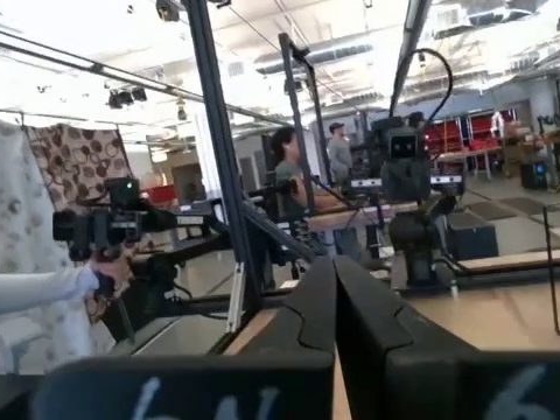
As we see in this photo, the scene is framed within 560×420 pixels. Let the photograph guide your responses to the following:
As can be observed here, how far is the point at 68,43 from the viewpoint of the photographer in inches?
134.55

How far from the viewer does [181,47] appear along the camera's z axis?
156.12 inches

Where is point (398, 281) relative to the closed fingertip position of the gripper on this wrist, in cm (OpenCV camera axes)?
(22.3, 12.7, 64.1)

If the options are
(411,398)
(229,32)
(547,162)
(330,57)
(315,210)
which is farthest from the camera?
(547,162)

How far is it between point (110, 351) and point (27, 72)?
8.145 ft

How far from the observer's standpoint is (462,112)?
4843mm

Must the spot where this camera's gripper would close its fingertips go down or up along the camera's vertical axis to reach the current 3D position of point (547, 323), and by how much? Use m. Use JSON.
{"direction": "down", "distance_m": 0.147}

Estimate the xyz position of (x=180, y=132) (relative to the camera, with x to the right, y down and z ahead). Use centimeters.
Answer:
(-116.6, -91.6, 449.3)

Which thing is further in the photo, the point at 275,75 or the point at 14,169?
the point at 275,75

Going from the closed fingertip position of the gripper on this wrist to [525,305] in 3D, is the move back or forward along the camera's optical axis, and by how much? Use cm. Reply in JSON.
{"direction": "forward", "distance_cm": 48.0}

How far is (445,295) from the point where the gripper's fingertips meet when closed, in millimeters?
676

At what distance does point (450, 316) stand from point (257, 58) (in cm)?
428.8

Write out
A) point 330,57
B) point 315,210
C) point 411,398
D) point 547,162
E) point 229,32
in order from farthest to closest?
point 547,162, point 330,57, point 229,32, point 315,210, point 411,398

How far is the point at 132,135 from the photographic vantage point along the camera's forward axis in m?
4.360

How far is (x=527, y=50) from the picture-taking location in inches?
172.91

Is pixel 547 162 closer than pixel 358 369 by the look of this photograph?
No

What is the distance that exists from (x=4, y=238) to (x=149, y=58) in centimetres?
253.3

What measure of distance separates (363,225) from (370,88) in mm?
2901

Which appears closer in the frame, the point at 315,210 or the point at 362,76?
the point at 315,210

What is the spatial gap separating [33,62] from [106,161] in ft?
3.427

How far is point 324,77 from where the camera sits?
14.334 ft

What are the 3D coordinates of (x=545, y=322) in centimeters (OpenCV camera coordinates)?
(38.8, 16.5, 52.3)

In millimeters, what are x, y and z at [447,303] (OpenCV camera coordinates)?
(302, 169, 660)

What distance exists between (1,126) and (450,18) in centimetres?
430.9

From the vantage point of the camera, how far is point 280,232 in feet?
2.668

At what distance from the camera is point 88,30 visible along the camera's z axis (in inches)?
131.93

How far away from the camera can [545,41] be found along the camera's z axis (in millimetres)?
4336
